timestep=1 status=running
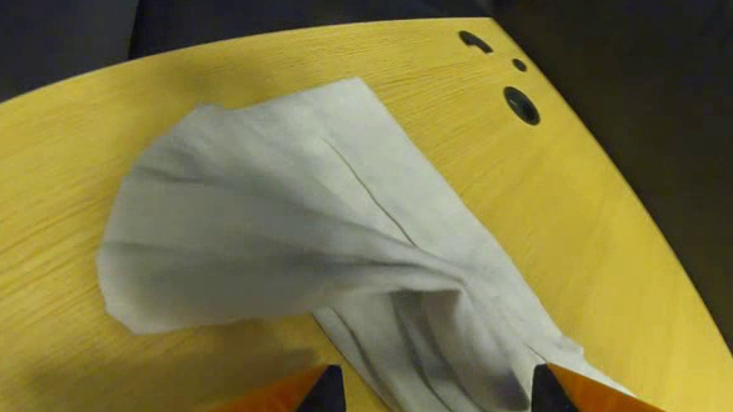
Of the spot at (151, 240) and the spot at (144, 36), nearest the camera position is the spot at (151, 240).
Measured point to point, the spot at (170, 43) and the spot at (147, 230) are 486 millimeters apart.
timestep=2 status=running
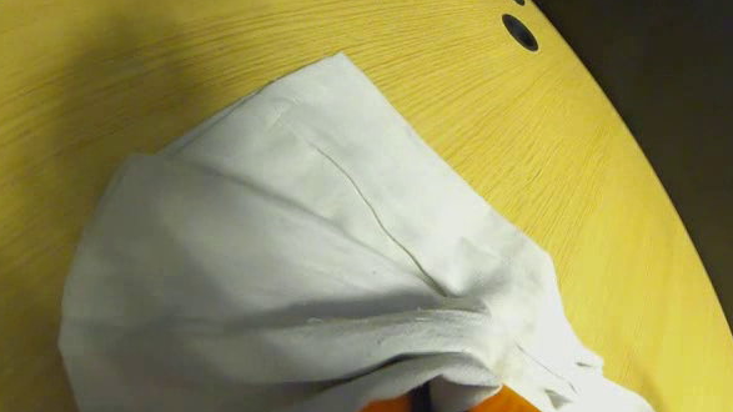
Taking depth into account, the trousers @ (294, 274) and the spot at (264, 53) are 117 millimeters apart.
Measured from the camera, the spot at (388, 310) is 146 millimeters away.
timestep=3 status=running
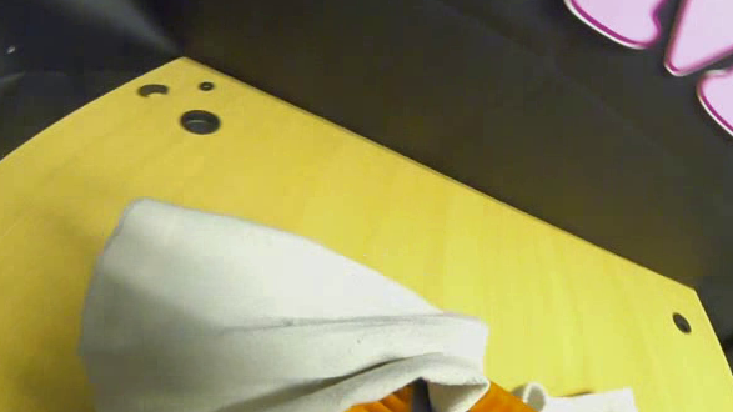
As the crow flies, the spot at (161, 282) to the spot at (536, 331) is 421 millimeters.
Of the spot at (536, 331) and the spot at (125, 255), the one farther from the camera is the spot at (536, 331).
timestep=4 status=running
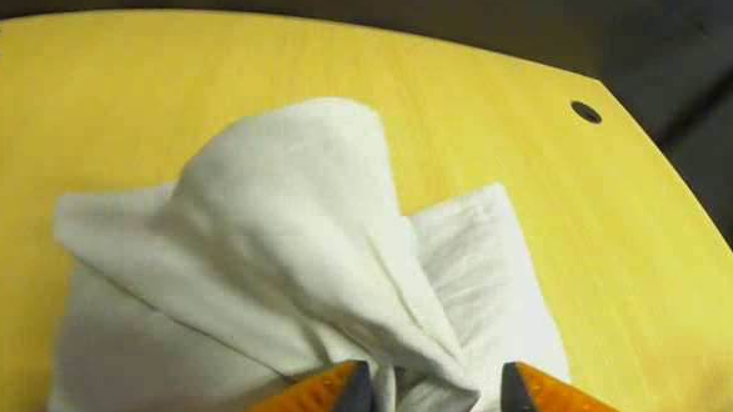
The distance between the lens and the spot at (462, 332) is 232 millimeters.
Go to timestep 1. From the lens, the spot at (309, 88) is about 238 millimeters away.
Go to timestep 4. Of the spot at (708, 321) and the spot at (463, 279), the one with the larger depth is the spot at (708, 321).
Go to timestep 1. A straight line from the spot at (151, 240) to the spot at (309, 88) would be 144 millimeters long.
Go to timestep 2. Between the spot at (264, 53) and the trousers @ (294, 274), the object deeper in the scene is the spot at (264, 53).
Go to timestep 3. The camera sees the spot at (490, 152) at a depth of 519 millimeters.
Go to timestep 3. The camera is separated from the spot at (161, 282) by 124 millimeters.
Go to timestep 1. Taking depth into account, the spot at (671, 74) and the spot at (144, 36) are 697 millimeters apart.
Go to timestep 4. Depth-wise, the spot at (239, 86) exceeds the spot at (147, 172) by 90 millimeters.
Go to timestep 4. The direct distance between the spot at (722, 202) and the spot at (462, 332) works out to 776 millimeters.
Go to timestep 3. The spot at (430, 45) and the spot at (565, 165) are 258 millimeters apart.
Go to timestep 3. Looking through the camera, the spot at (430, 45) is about 413 millimeters away.
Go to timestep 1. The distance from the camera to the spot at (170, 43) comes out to 492 millimeters.
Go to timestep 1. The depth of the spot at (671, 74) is 330 millimeters.
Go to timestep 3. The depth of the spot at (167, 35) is 549 millimeters.
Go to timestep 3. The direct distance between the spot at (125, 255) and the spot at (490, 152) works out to 481 millimeters.
